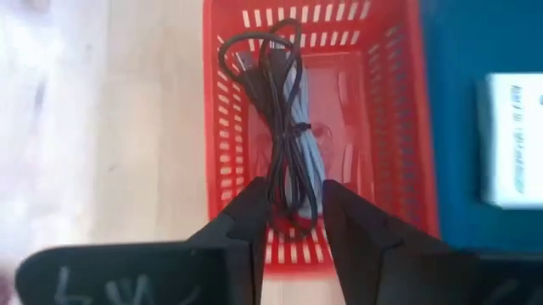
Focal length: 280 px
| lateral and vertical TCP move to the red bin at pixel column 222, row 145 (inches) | 1.5 to the left; 0.2 up |
